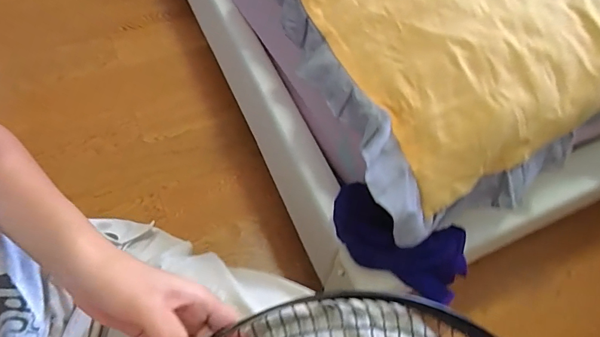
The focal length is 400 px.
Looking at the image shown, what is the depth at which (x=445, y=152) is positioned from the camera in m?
0.370

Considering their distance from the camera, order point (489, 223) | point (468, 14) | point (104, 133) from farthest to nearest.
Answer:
point (104, 133)
point (489, 223)
point (468, 14)

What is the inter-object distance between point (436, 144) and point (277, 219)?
495 millimetres

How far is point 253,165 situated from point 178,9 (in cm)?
49.7

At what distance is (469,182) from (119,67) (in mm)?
899

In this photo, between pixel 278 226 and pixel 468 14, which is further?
pixel 278 226

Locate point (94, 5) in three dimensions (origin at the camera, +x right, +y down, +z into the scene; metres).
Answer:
(-0.576, -0.457, 1.121)

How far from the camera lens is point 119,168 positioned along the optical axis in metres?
0.851

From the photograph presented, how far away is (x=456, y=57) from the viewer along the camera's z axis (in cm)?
38.5

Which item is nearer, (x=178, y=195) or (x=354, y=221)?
(x=354, y=221)

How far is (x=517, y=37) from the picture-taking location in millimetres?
405

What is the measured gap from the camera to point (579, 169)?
0.554 metres

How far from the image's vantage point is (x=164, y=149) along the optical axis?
0.884 meters

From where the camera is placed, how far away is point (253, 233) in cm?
81.2

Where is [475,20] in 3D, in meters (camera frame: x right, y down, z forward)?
(0.180, -0.151, 0.408)

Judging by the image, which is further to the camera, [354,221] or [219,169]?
[219,169]

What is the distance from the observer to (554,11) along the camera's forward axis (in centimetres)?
42.7

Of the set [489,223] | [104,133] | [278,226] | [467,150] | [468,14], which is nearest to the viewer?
[467,150]

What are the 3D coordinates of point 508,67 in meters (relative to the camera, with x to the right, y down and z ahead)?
(0.202, -0.098, 0.388)

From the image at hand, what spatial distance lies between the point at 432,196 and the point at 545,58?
17.8 centimetres

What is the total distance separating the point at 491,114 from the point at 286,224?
1.678ft

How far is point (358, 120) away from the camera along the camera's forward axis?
40.8 centimetres

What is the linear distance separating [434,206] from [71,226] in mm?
314
